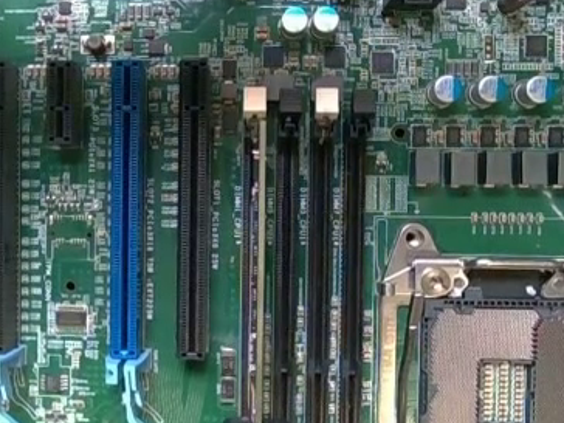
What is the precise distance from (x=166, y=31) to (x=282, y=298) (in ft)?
0.299

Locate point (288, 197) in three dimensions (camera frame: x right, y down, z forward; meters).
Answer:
(0.002, -0.004, 0.190)

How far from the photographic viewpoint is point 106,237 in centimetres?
18.9

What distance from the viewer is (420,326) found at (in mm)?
193

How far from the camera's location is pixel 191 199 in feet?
0.611

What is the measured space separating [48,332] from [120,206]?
1.90 inches

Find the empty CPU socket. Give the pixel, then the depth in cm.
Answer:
(499,374), 19.5 cm

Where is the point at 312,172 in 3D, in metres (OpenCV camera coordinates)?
(0.009, -0.012, 0.191)

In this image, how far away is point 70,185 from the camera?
7.40 inches

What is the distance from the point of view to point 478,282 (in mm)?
195

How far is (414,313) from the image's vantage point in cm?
19.3

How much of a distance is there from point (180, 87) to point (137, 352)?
0.268ft

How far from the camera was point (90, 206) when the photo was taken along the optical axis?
0.618 feet

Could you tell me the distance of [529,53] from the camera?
195 millimetres

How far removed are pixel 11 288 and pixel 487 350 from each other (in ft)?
0.490

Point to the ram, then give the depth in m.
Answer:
[251,281], 0.191 m
